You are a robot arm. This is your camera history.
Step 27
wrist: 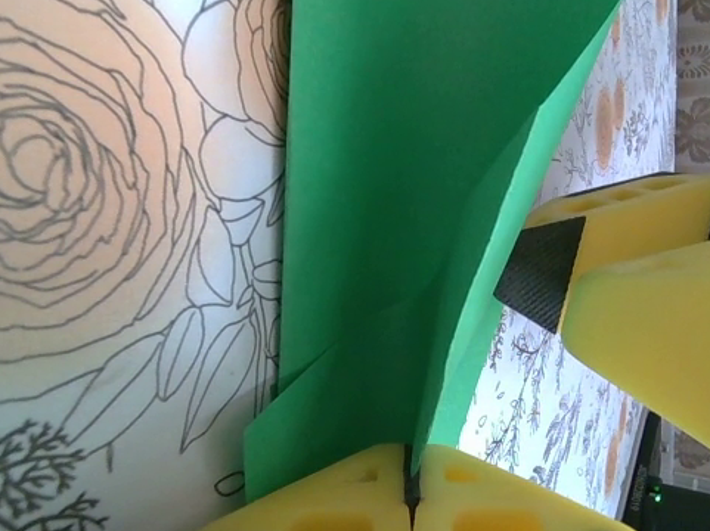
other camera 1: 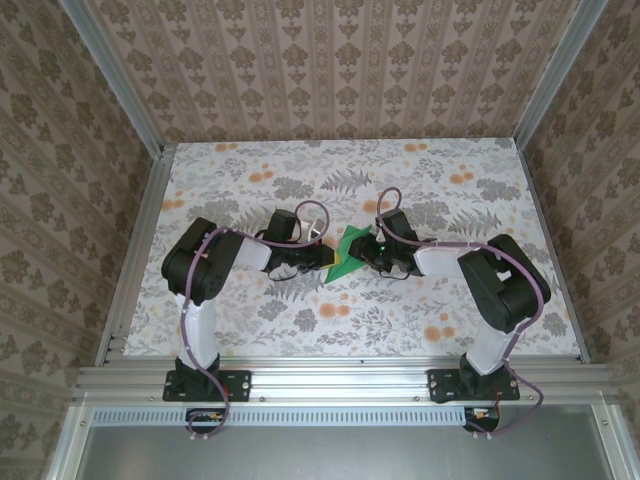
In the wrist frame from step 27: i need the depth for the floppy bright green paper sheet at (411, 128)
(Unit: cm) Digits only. 9.0
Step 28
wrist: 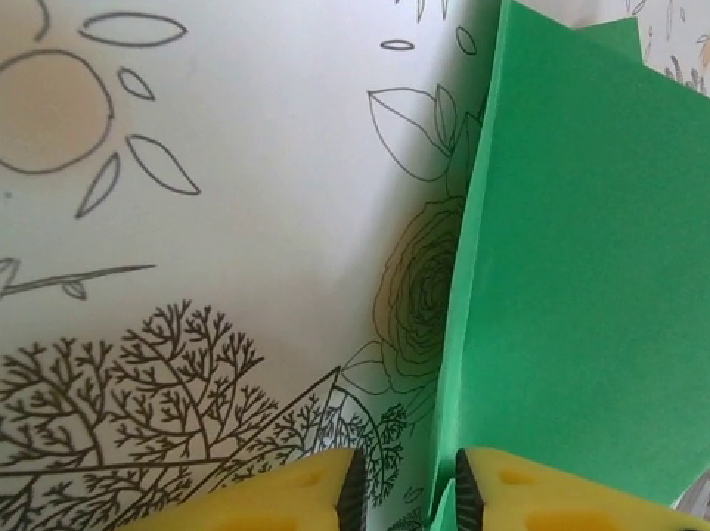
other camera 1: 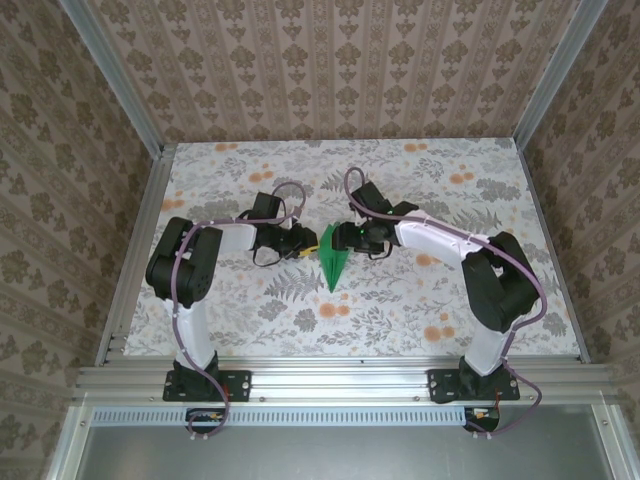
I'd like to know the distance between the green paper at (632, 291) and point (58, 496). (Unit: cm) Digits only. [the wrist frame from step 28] 9.6
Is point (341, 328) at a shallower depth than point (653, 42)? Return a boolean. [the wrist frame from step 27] True
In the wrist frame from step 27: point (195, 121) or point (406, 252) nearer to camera point (195, 121)
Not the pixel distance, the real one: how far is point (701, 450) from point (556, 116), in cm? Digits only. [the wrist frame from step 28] 7.1
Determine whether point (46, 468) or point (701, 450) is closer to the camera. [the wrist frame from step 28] point (46, 468)
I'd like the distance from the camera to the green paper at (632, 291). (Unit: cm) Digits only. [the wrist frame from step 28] 10.5
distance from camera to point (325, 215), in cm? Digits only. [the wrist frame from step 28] 8.8
